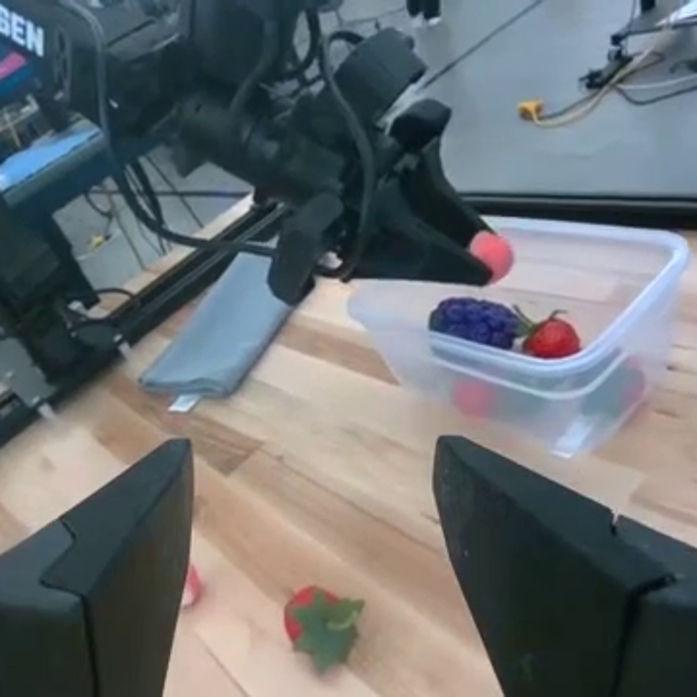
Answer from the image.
> What's the forward offset of the red toy strawberry @ column 320, row 616 from the fingertips along the tool axis, in mm?
154 millimetres
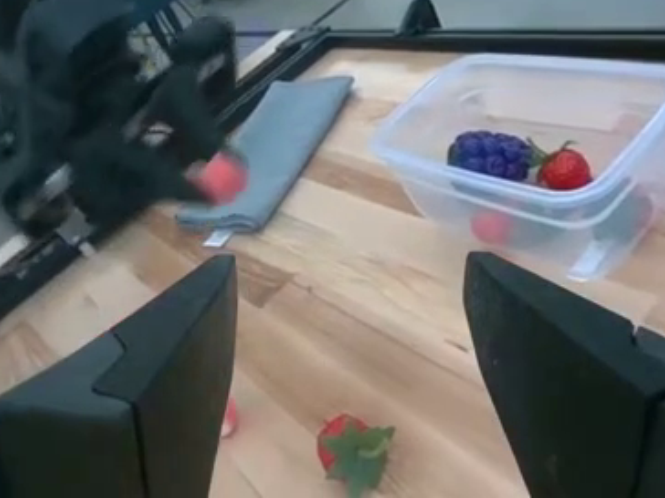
> What's the forward offset of the red toy strawberry @ column 353, row 444 from the fingertips along the tool axis, in mm?
145 millimetres
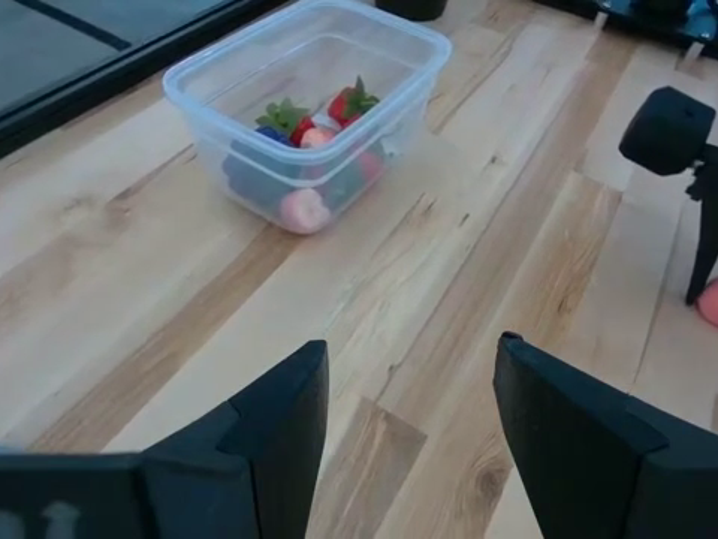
> What's the forward offset of the strawberry @ column 353, row 102 from the fingertips along the tool axis, in mm?
308 millimetres
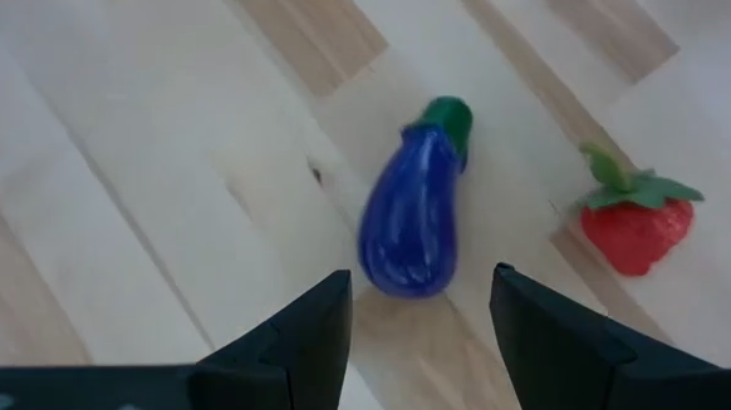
> What's the forward offset of the strawberry from the fingertips along the tool axis, in mm?
24 millimetres
